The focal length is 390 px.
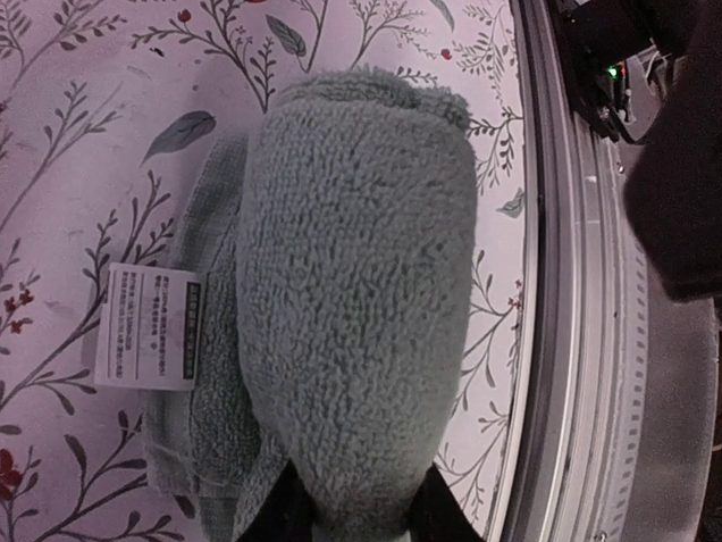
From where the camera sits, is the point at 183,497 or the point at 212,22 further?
the point at 212,22

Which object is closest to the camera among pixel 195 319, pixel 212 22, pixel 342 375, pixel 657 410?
pixel 342 375

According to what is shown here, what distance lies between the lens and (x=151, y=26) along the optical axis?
104 mm

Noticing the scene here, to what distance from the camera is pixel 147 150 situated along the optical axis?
0.329 feet

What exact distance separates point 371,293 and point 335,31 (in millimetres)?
128

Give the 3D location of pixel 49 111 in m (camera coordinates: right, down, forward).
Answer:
(-0.096, -0.048, 0.085)

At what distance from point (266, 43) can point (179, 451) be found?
0.458 feet

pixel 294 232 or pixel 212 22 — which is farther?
pixel 212 22

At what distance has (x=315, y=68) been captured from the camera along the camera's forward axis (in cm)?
13.4

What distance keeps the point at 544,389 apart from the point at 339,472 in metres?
0.163

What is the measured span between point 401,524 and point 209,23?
16.5cm

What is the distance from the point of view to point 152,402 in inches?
3.51

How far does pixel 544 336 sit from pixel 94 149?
0.224 meters

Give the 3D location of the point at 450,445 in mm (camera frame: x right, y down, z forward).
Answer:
(35, 68, 138)

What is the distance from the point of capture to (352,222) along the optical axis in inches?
2.77

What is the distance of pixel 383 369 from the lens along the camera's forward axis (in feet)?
0.231

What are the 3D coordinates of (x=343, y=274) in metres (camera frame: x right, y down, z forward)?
(-0.003, 0.001, 0.071)

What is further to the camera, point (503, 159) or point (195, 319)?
point (503, 159)

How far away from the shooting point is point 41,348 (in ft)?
0.256

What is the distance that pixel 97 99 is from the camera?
3.67 inches

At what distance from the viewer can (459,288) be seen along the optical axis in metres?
0.075

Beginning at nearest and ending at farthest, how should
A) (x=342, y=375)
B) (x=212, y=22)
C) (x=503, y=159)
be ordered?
(x=342, y=375), (x=212, y=22), (x=503, y=159)

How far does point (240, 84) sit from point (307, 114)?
6.5 centimetres
